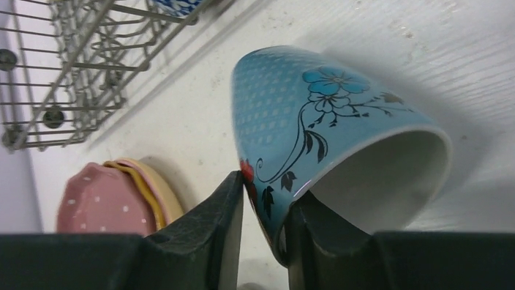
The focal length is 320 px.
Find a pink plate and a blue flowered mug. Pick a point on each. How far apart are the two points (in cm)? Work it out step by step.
Pink plate: at (103, 206), depth: about 33.7 cm
Blue flowered mug: at (336, 140), depth: about 10.8 cm
Offset across the image: about 21.3 cm
Depth offset = 33.7 - 10.8 = 22.9 cm
Straight-line distance = sqrt(offset across the image^2 + depth offset^2) = sqrt(21.3^2 + 22.9^2) = 31.3 cm
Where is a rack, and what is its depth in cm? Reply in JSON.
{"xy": [101, 41], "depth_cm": 40.6}
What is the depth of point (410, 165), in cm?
15.2
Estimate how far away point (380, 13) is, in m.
0.176
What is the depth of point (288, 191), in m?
0.110
